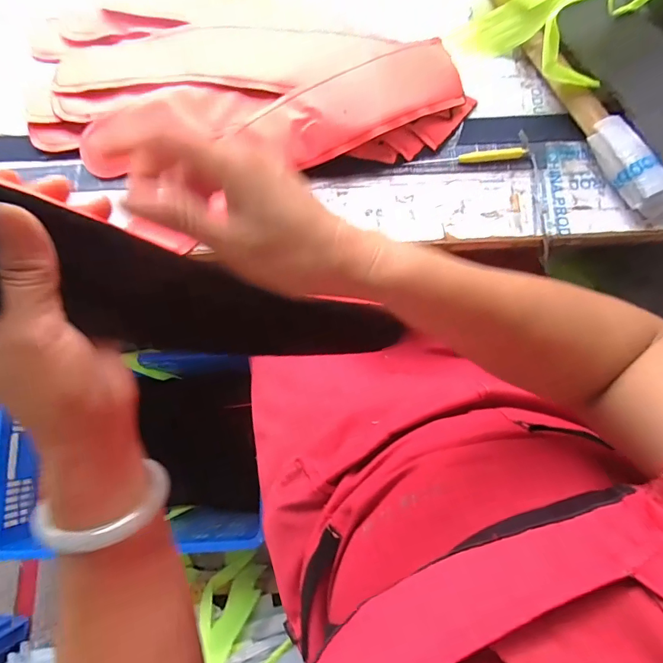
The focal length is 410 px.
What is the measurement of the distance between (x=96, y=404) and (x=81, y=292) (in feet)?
0.784

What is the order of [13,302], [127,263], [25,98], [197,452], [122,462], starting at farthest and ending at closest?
[197,452]
[25,98]
[127,263]
[122,462]
[13,302]

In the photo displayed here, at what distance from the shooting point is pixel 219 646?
35.52 inches

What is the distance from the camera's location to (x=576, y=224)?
1.545ft

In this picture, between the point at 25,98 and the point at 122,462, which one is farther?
the point at 25,98

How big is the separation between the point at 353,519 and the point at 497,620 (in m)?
0.178

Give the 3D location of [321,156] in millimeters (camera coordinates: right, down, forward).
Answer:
(-12, -201, 476)

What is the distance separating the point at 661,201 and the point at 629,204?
30 millimetres

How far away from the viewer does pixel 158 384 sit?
44.30 inches

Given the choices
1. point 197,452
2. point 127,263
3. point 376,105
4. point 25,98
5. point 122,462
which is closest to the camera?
point 122,462

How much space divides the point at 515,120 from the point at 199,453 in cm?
108.9

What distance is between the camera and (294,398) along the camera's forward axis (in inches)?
19.02

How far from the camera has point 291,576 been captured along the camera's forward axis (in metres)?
0.419

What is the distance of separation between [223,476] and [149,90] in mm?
997

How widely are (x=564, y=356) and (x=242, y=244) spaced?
22.4 centimetres

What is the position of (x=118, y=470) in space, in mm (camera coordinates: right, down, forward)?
(-120, 78, 228)

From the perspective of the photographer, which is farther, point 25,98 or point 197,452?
point 197,452

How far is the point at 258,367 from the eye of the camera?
0.528 meters

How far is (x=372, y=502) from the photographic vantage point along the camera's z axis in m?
0.357

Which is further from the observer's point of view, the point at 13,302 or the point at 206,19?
the point at 206,19

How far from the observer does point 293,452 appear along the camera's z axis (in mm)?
454

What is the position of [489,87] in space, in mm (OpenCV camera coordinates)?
(195, -301, 514)

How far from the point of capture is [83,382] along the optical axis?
0.651 ft
